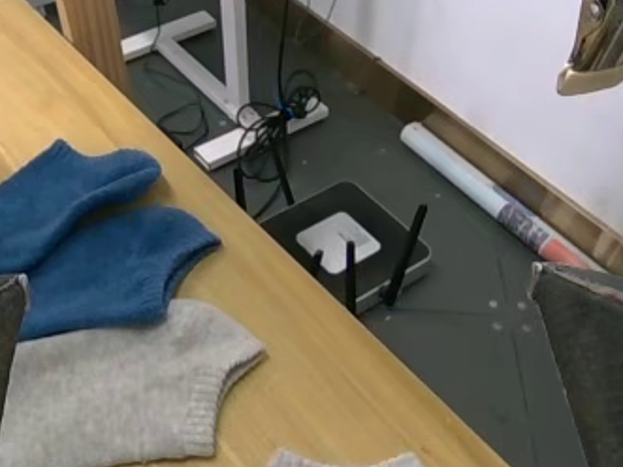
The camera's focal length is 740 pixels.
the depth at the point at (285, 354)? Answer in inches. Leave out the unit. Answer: 16.1
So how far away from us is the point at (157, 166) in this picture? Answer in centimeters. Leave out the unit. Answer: 48.4
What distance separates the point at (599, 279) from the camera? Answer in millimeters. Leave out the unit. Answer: 99
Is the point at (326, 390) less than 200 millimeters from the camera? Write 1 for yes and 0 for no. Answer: 0
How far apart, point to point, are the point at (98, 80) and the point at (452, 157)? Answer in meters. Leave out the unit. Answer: 1.243
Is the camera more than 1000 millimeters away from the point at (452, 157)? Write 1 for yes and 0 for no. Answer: 1
